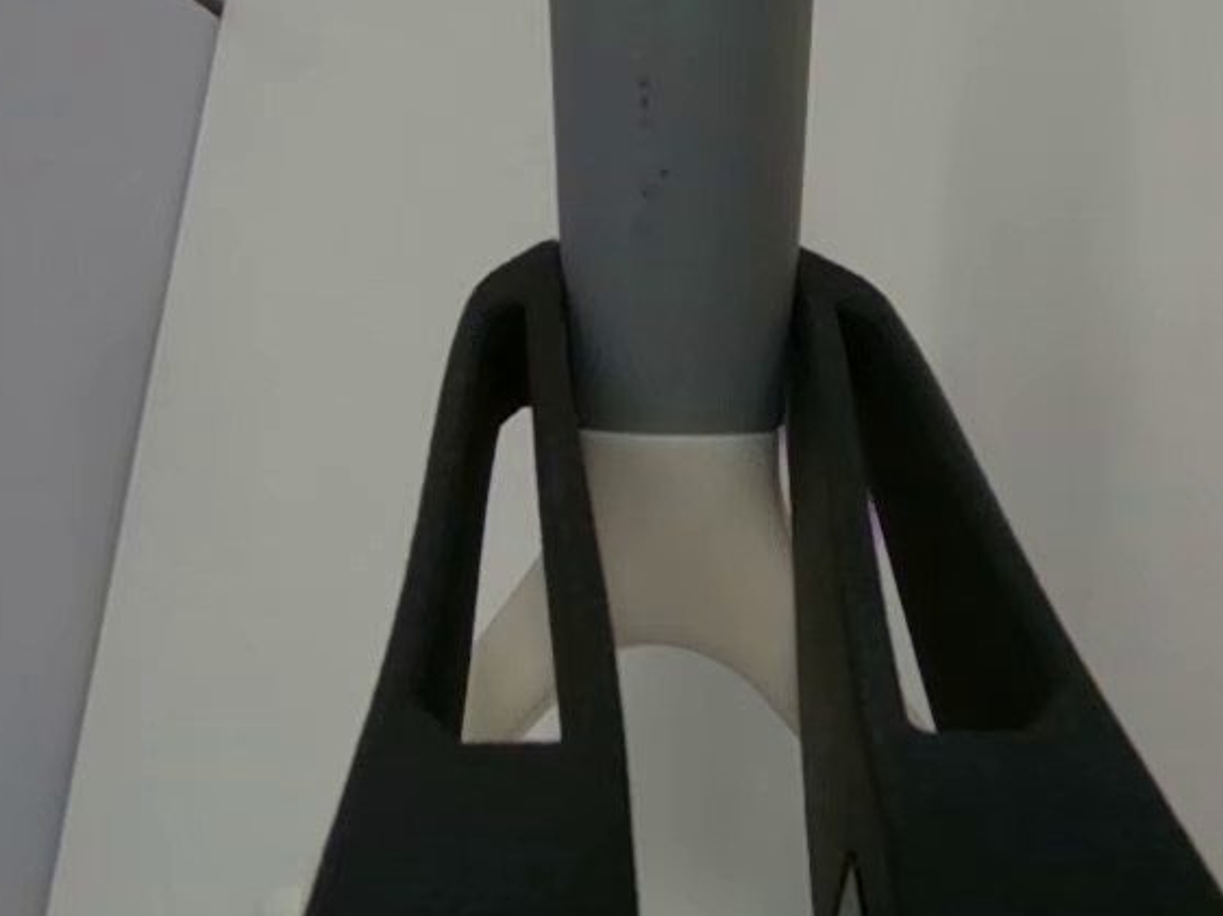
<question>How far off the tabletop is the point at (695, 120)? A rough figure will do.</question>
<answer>4 inches</answer>
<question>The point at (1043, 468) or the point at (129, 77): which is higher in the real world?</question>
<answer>The point at (129, 77)</answer>
